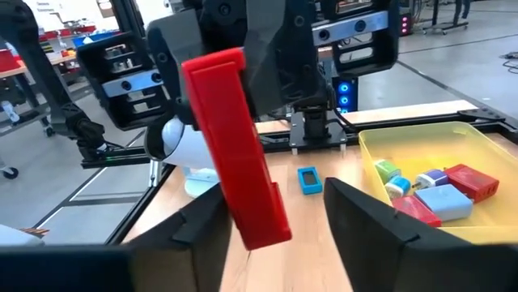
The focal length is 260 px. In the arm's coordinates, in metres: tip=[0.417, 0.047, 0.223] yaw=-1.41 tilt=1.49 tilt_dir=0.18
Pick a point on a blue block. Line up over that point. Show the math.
Blue block: at (443, 199)
Where the gripper would land: (283, 189)
Offset right in the image ≈ 0.214 m
Offset up in the image ≈ 0.207 m (measured in the arm's xy plane; from this camera angle, the point appears below the landing spot)
Image right, in the arm's axes = (cos(yaw), sin(yaw)) = (cos(-1.41), sin(-1.41)) = (0.160, -0.987)
Image up, in the arm's axes = (-sin(yaw), cos(yaw)) = (0.987, 0.160)
Move = offset right * image right + offset up * image up = 0.214 * (0.160, -0.987) + 0.207 * (0.987, 0.160) = (0.239, -0.178) m
Target = tip + move = (0.417, 0.047) + (0.239, -0.178) = (0.656, -0.131) m
Distance to move = sqrt(0.239^2 + (-0.178)^2) = 0.298 m
Lined up already (within 0.02 m)? 0.298 >= 0.02, so no
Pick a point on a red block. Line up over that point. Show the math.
Red block: at (477, 185)
Where the gripper would land: (283, 189)
Offset right in the image ≈ 0.275 m
Offset up in the image ≈ 0.228 m
Image right, in the arm's axes = (cos(yaw), sin(yaw)) = (cos(-1.41), sin(-1.41)) = (0.160, -0.987)
Image up, in the arm's axes = (-sin(yaw), cos(yaw)) = (0.987, 0.160)
Move = offset right * image right + offset up * image up = 0.275 * (0.160, -0.987) + 0.228 * (0.987, 0.160) = (0.269, -0.235) m
Target = tip + move = (0.417, 0.047) + (0.269, -0.235) = (0.686, -0.188) m
Distance to move = sqrt(0.269^2 + (-0.235)^2) = 0.357 m
Lined up already (within 0.02 m)? 0.357 >= 0.02, so no
